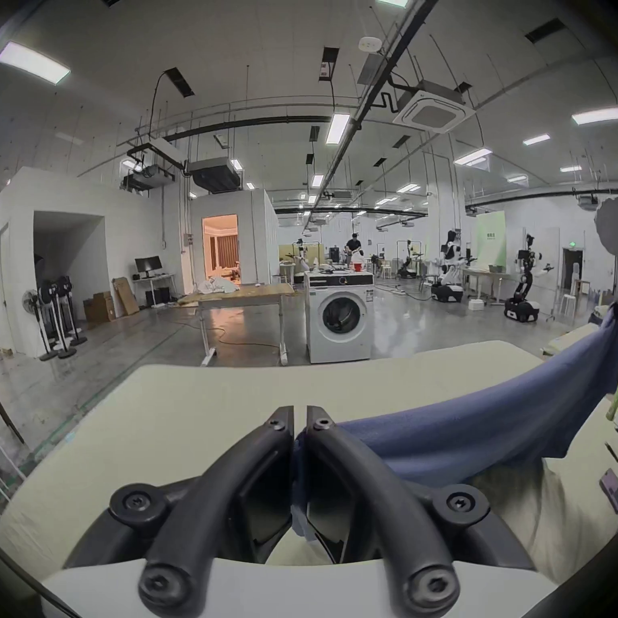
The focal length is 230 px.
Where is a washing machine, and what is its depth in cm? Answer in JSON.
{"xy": [339, 297], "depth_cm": 197.1}
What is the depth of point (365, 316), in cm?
200.7
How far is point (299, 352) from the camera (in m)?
2.403
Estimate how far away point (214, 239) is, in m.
6.748
